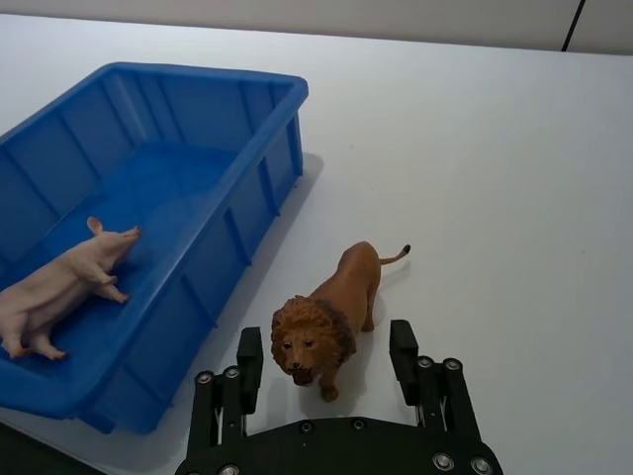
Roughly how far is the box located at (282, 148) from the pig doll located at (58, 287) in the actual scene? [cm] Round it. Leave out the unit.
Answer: 16
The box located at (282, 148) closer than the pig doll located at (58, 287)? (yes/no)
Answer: No.
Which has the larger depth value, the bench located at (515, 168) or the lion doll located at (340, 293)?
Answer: bench
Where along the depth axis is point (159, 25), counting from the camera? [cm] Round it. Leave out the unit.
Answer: 56
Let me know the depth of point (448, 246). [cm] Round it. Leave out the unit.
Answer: 25
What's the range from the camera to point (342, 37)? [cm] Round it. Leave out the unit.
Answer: 48
